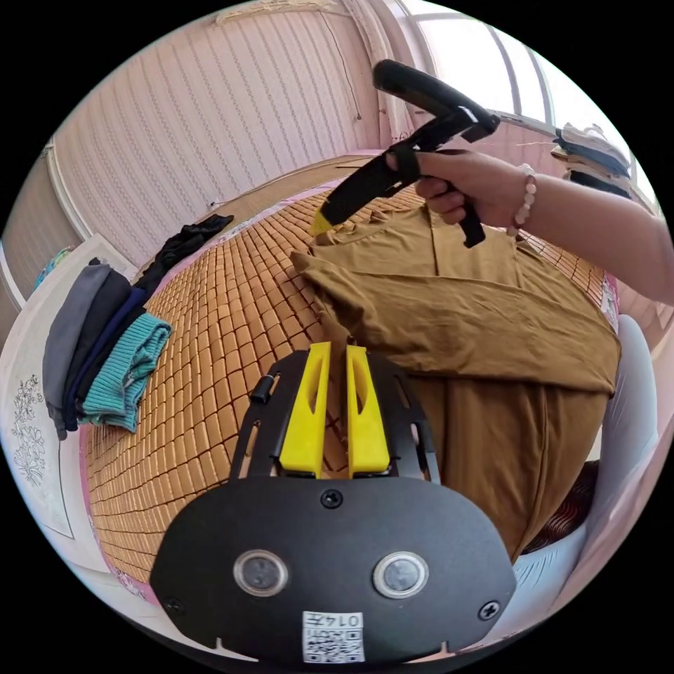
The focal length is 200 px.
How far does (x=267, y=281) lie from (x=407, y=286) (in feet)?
0.889

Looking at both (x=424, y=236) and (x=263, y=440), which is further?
(x=424, y=236)

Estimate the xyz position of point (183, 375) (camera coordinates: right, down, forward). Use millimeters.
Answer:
(-283, 57, 289)

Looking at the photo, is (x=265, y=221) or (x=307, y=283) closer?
(x=307, y=283)

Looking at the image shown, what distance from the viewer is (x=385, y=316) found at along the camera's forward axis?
0.255 meters

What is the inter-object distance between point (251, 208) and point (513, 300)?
1.140m

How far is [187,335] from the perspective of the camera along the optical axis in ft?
1.125

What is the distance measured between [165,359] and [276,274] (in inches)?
12.25

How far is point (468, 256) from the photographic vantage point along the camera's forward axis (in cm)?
26.9

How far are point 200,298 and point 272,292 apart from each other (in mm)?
218

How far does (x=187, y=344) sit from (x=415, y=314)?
41.7cm

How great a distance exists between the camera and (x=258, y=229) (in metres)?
0.577

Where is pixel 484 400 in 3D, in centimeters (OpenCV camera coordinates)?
(15.2, 5.9, 17.0)

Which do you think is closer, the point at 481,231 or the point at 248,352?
the point at 481,231

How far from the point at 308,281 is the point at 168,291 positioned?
0.597m

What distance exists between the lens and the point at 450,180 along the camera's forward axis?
5.18 inches

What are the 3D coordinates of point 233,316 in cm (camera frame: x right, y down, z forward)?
(-19.9, -5.2, 33.6)

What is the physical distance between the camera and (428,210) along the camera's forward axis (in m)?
0.374

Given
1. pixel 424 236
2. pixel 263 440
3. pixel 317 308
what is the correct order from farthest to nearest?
pixel 424 236, pixel 317 308, pixel 263 440

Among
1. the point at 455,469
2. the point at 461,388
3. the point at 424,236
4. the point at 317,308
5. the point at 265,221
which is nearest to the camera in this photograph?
the point at 455,469

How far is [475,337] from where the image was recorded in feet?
0.653

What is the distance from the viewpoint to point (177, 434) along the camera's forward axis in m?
0.219

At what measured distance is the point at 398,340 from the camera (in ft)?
0.752
